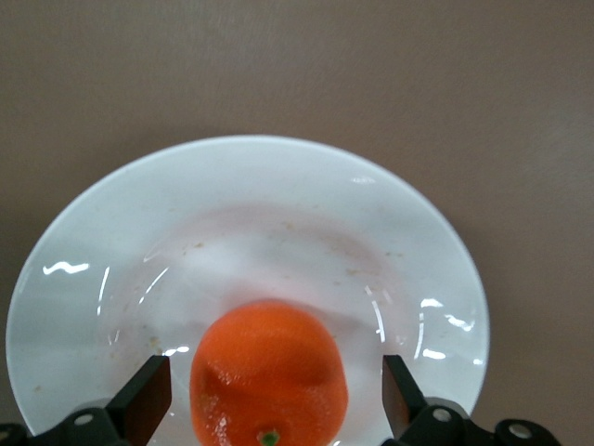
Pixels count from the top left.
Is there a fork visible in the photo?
No, there is not.
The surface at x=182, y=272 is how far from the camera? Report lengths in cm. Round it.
About 18 cm.
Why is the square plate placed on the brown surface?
The plate is round, not square.
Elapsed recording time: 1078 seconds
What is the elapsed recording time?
1078 seconds
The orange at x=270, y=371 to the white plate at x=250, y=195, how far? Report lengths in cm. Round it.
About 8 cm.
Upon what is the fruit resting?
The orange fruit is resting on a white plate.
